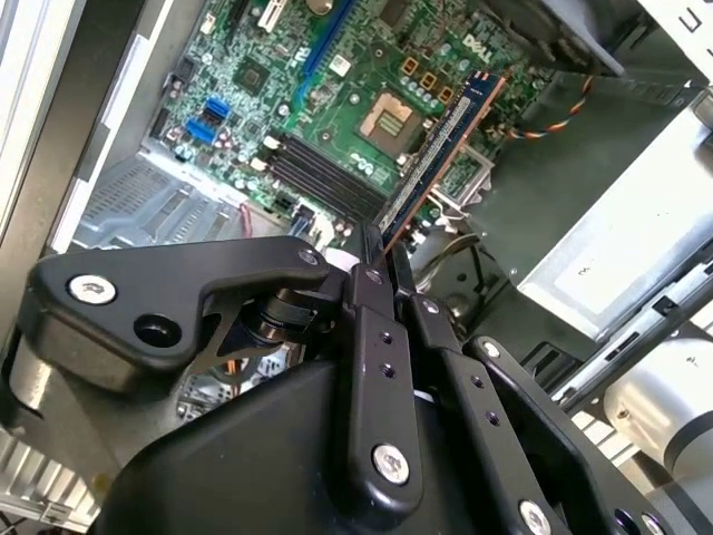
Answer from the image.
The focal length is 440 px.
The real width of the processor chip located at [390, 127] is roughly 4.3 cm.
